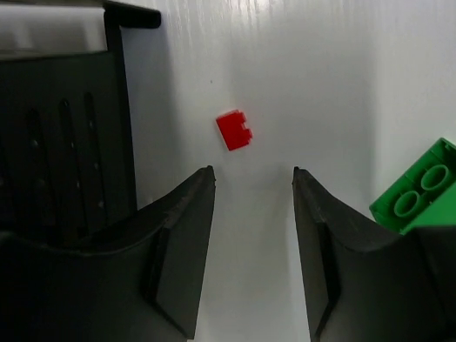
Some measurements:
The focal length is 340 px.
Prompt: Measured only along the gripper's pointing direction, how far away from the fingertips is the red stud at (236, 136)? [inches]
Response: 0.6 in

